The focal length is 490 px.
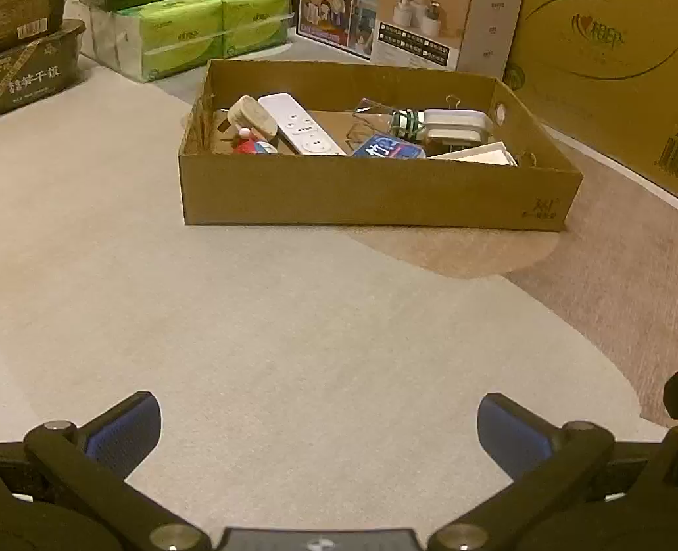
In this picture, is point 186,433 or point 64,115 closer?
point 186,433

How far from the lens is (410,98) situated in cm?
53.6

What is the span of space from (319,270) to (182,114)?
11.22 inches

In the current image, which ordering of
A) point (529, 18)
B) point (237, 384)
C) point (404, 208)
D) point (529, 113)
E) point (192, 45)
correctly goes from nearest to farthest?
point (237, 384) → point (404, 208) → point (529, 113) → point (529, 18) → point (192, 45)

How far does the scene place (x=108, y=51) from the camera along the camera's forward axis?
0.588m

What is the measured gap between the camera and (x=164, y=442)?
0.243m

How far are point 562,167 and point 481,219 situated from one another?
0.099 meters

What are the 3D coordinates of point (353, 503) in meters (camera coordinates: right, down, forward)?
(0.008, 0.117, 0.233)

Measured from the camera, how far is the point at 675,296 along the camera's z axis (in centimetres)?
37.8

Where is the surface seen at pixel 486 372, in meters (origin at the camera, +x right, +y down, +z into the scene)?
(0.096, 0.063, 0.304)

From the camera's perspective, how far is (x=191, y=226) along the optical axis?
0.374 metres

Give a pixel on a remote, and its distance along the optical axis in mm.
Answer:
(300,122), 475 mm

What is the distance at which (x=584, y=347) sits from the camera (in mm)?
327

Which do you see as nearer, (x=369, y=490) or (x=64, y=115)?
(x=369, y=490)

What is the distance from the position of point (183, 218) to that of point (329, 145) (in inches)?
6.25

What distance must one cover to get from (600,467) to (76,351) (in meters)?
0.292

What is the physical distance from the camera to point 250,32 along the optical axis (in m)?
0.646

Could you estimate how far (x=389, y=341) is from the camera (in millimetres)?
314
